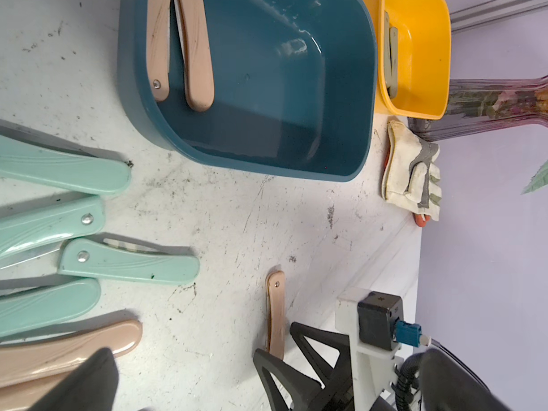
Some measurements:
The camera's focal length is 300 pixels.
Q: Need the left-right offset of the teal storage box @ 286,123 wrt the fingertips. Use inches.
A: Right by 0.6 inches
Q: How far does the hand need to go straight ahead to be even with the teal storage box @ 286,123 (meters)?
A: 0.253 meters
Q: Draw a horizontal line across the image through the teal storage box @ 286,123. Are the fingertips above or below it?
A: Below
